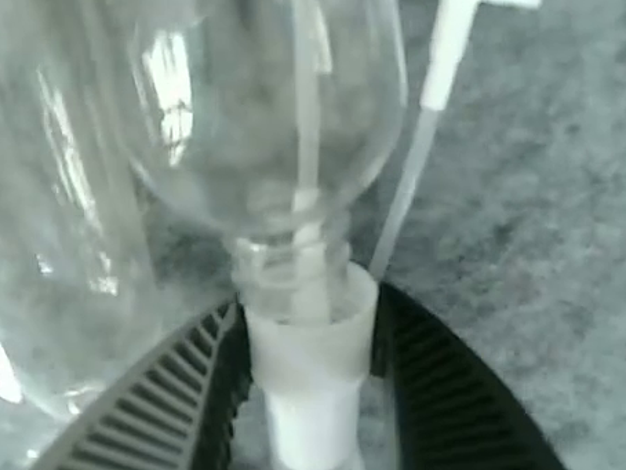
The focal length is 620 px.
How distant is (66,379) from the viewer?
0.134 metres

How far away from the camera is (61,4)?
4.30 inches

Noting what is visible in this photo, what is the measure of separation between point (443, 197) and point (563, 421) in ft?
0.188

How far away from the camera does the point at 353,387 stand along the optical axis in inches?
5.52

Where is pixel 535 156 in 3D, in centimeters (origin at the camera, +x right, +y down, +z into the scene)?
(3.9, -1.4, 10.9)

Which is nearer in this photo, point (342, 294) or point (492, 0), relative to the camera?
point (492, 0)

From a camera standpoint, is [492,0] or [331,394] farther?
[331,394]

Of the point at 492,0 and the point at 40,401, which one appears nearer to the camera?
the point at 492,0

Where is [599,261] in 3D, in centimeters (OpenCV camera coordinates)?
(5.4, 0.5, 11.5)

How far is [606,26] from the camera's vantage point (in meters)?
0.100

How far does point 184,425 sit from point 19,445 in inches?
2.14

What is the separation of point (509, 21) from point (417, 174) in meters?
0.029

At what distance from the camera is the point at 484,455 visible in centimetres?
10.2

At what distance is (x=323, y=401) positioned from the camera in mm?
139

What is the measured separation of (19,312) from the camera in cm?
12.7

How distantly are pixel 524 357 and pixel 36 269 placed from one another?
0.324 ft

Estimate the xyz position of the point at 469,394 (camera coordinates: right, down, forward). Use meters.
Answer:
(0.029, 0.030, 0.115)

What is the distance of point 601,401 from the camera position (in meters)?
0.128

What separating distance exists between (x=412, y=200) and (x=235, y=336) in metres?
0.050

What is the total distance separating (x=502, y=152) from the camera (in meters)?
0.109

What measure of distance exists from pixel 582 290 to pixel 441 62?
52mm
